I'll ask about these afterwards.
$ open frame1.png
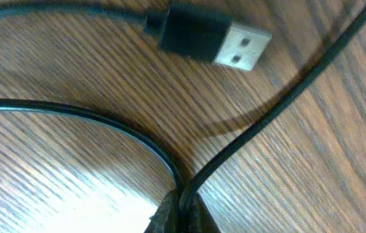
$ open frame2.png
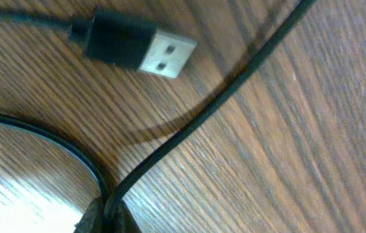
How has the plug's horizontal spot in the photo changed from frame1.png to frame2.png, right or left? left
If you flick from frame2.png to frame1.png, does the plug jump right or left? right
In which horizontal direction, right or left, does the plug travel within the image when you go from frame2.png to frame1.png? right
